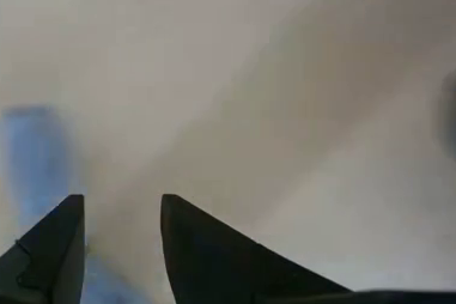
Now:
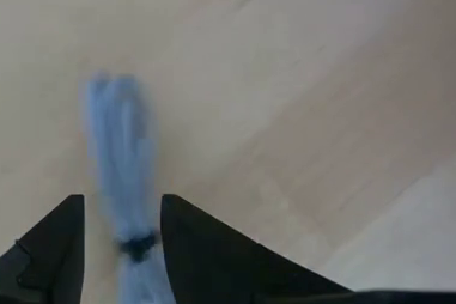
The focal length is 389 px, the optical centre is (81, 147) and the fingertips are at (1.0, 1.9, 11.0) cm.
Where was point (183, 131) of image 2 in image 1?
[98, 152]
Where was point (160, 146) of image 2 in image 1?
[79, 167]
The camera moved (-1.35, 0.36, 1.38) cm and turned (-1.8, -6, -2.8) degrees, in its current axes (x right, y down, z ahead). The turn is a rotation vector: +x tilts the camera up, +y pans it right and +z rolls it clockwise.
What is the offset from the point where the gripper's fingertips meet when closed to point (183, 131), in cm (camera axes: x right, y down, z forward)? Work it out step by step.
In image 1: (98, 152)
Lens distortion: small
Without the rotation = (98, 152) rotated by (1.8, 6, 2.8) degrees = (139, 142)
Disparity in x = 139 − 183 = -44 px
Pixels from centre = 139 − 81 = 58 px
Depth = (focal length × move right − pixels from centre × move ahead) ÷ disparity = (389 × (-1.35) − 58 × 1.38) ÷ (-44) = (-525.15 − 80.04) ÷ (-44) = -605.19 ÷ (-44) = 13.8 cm
Right of the camera = (x − centre x) × depth ÷ focal length = (183 − 81) × 13.8 ÷ 389 = 3.6 cm
Down from the camera = (y − centre y) × depth ÷ focal length = (131 − 147) × 13.8 ÷ 389 = -0.6 cm
From the fingertips = (right, down, depth) − fingertips = (3.6, -0.6, 13.8) − (1.0, 1.9, 11.0) = (2.6, -2.5, 2.8) cm
Between the fingers? no
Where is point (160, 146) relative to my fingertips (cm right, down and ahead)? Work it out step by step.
In image 1: (79, 167)
Lens distortion: small
Without the rotation = (79, 167) rotated by (1.8, 6, 2.8) degrees = (119, 156)
Disparity in x = 119 − 160 = -41 px
Pixels from centre = 119 − 81 = 38 px
Depth = (focal length × move right − pixels from centre × move ahead) ÷ disparity = (389 × (-1.35) − 38 × 1.38) ÷ (-41) = (-525.15 − 52.44) ÷ (-41) = -577.59 ÷ (-41) = 14.1 cm
Right of the camera = (x − centre x) × depth ÷ focal length = (160 − 81) × 14.1 ÷ 389 = 2.9 cm
Down from the camera = (y − centre y) × depth ÷ focal length = (146 − 147) × 14.1 ÷ 389 = 0.0 cm
From the fingertips = (right, down, depth) − fingertips = (2.9, 0.0, 14.1) − (1.0, 1.9, 11.0) = (1.9, -1.9, 3.1) cm
Between the fingers? no
